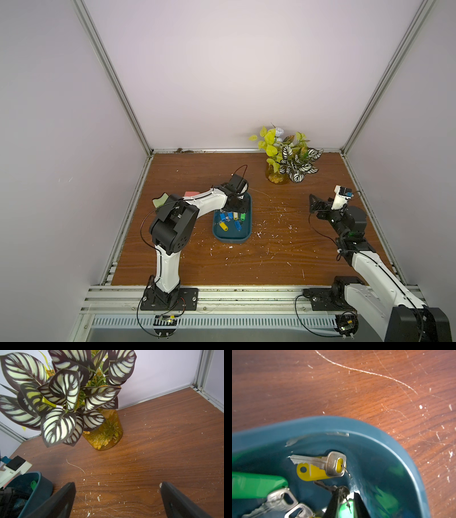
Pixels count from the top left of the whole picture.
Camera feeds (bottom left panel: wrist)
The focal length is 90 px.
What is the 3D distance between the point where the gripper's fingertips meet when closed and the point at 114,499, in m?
0.174

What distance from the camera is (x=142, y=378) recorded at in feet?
1.395

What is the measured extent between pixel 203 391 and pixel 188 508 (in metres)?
0.536

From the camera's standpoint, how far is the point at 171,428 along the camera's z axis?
307mm

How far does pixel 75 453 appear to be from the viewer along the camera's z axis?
1.396 feet

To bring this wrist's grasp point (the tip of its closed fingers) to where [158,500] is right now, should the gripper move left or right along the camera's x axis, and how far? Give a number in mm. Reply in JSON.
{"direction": "right", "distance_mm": 97}

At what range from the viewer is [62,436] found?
14.1 cm

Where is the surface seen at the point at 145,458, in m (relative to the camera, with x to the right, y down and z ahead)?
(0.100, 0.066, 0.274)

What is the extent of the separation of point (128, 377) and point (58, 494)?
205 mm

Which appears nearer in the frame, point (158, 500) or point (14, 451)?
point (158, 500)

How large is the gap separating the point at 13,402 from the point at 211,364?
23.68 inches

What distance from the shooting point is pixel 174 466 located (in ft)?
0.753

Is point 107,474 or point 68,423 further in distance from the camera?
point 107,474

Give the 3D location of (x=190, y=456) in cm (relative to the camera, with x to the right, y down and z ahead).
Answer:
(19.7, 5.2, 23.1)

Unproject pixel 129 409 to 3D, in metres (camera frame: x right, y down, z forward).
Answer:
(0.093, -0.113, 0.474)

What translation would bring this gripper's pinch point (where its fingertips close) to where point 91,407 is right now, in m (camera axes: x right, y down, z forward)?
(-0.034, -0.089, 0.050)

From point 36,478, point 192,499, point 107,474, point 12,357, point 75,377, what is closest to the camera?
point 75,377

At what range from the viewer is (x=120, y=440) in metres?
0.362

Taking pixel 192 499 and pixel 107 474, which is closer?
pixel 192 499

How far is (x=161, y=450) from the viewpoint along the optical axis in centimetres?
26.9

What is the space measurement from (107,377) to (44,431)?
0.462ft

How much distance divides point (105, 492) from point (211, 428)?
1.111 feet

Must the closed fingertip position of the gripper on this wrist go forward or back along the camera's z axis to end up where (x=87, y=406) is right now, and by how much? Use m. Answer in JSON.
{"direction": "forward", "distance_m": 0.056}

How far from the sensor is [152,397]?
47.1cm

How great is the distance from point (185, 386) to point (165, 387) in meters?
0.084

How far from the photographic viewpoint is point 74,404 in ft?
0.473

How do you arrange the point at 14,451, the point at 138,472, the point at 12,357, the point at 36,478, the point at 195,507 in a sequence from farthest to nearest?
1. the point at 14,451
2. the point at 36,478
3. the point at 138,472
4. the point at 12,357
5. the point at 195,507
